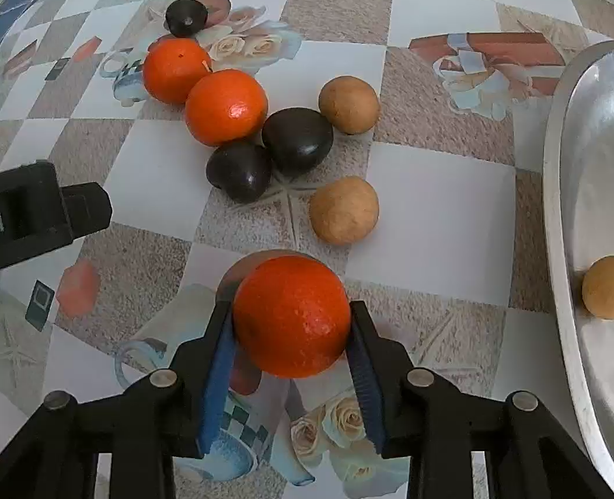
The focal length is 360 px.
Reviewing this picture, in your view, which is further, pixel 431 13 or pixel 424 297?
pixel 431 13

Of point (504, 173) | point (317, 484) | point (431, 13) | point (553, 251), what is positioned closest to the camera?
point (553, 251)

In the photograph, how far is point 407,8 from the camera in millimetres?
169

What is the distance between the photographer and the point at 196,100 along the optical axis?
0.137 m

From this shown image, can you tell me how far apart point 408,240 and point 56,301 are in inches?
6.85

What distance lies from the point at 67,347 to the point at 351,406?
0.137 meters

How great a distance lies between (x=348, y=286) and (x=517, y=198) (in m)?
0.083

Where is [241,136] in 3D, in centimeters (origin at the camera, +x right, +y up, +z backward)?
(-2.7, 4.7, -14.3)

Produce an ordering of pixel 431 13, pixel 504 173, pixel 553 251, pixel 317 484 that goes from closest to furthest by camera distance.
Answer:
pixel 553 251, pixel 317 484, pixel 504 173, pixel 431 13

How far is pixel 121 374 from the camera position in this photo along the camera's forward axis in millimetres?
138

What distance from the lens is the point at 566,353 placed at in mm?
86

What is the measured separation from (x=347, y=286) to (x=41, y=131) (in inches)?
9.34

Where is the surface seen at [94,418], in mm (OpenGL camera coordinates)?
(-48, -41, -66)

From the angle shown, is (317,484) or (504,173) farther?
(504,173)

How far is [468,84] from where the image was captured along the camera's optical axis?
5.94 inches

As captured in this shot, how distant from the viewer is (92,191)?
0.383ft

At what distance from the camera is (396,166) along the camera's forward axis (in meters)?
0.147

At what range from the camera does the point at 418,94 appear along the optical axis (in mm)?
154

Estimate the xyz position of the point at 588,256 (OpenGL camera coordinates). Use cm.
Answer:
(12.1, -0.6, -11.9)

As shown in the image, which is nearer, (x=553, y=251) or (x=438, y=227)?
(x=553, y=251)

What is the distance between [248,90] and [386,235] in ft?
0.269

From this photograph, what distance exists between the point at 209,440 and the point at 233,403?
62 millimetres

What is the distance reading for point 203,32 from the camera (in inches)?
7.59
